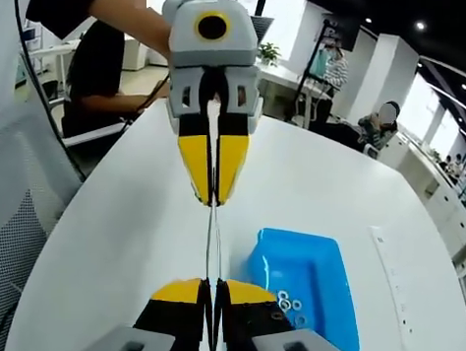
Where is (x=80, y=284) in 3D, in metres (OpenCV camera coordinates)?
(-0.165, 0.118, 0.158)

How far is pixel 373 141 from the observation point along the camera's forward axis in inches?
69.59

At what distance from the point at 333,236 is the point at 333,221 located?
0.040 meters

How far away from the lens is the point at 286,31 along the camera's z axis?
3324 millimetres

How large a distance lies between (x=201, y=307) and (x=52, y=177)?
29.3 cm

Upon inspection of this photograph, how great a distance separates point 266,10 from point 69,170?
441.7 centimetres

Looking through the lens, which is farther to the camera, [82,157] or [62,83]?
[62,83]

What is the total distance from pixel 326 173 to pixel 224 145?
1.500 feet

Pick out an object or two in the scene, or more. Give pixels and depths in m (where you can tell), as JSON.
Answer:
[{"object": "tweezers", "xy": [214, 242]}, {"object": "container", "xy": [319, 267], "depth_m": 0.261}]

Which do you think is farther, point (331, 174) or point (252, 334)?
point (331, 174)

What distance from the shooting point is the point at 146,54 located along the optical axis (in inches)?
140.92

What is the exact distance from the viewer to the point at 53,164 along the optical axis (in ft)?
0.710

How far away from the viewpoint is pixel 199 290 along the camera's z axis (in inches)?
3.45

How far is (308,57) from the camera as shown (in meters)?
3.569

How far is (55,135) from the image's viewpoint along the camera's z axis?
0.216 m

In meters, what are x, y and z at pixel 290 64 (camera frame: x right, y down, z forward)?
(1.216, -2.276, 3.736)

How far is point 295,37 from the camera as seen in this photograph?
340.5cm

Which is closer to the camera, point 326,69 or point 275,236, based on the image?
point 275,236
